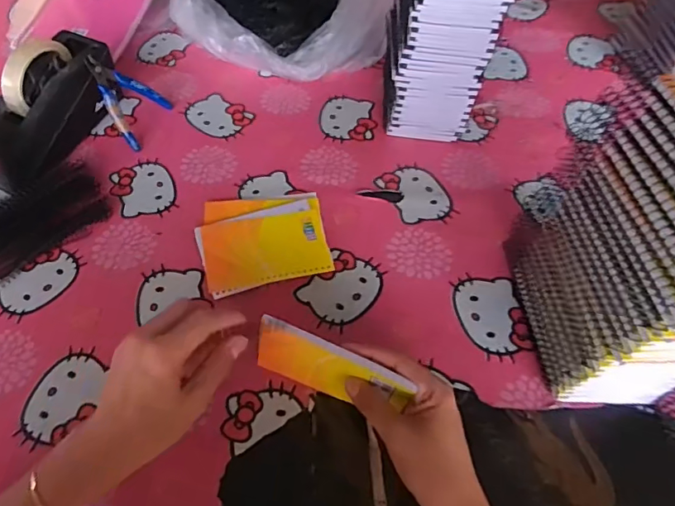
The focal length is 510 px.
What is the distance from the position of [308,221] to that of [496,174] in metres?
0.246

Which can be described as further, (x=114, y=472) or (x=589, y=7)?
(x=589, y=7)

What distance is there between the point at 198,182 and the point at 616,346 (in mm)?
438

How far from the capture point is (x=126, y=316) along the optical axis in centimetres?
49.5

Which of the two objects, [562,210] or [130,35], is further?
[130,35]

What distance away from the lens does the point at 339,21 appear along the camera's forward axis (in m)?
0.659

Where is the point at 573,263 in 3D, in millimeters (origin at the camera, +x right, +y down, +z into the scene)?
(190, 5, 460)

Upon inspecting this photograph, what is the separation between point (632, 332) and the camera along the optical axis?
0.402 m

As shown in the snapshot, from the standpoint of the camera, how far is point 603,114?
0.403m

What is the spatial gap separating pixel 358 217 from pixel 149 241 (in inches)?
9.45

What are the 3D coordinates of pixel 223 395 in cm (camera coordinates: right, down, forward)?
(-10.7, 12.9, 47.0)

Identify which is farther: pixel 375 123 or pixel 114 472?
pixel 375 123

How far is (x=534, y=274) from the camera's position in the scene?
0.523 meters

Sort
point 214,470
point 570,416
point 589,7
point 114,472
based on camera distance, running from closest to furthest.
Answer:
point 114,472, point 214,470, point 570,416, point 589,7

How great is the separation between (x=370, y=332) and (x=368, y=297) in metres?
0.038

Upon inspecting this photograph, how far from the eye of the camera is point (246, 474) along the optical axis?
17.48 inches

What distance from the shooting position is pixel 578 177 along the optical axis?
440 millimetres

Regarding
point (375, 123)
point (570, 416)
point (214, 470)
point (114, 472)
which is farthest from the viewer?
point (375, 123)

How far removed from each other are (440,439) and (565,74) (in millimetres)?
584

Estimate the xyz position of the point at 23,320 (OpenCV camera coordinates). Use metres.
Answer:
(-0.321, 0.070, 0.484)

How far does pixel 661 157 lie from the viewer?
362 millimetres

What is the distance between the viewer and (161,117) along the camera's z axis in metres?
0.644

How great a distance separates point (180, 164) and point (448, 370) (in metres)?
0.380
